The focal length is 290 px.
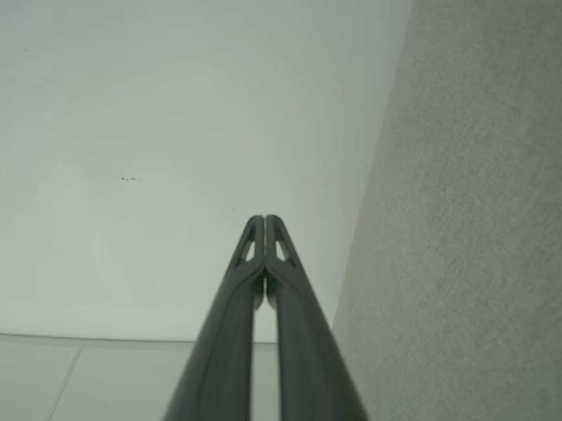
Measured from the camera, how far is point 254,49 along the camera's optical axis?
1.681 ft

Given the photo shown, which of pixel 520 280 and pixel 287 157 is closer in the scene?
pixel 520 280

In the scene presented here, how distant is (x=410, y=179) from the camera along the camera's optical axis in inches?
11.41

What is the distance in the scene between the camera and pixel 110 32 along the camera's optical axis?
1.593ft

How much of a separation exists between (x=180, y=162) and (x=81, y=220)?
0.354 m

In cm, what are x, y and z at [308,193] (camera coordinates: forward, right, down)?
(69.8, 6.5, -4.3)

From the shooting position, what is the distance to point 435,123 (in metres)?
0.247

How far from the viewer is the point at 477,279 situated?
0.642ft

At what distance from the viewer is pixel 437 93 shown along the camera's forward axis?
24.5 cm

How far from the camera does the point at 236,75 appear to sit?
537 mm

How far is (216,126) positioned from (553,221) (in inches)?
22.00

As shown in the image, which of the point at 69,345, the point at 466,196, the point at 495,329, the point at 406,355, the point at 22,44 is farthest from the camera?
the point at 69,345

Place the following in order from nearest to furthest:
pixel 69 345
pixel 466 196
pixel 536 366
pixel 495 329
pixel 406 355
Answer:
pixel 536 366 → pixel 495 329 → pixel 466 196 → pixel 406 355 → pixel 69 345

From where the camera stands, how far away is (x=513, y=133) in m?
0.169

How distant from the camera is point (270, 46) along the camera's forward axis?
0.511 meters

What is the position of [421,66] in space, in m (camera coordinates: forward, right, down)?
(0.273, 0.133, -0.137)

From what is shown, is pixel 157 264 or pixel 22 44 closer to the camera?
pixel 22 44

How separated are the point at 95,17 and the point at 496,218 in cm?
64.9

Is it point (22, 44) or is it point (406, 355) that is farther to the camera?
point (22, 44)

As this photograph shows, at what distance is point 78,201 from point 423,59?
2.634ft

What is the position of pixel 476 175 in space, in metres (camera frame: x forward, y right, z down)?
(0.198, 0.132, -0.024)

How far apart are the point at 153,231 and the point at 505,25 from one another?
79.0cm

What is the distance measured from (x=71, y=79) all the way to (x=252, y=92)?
0.365 metres
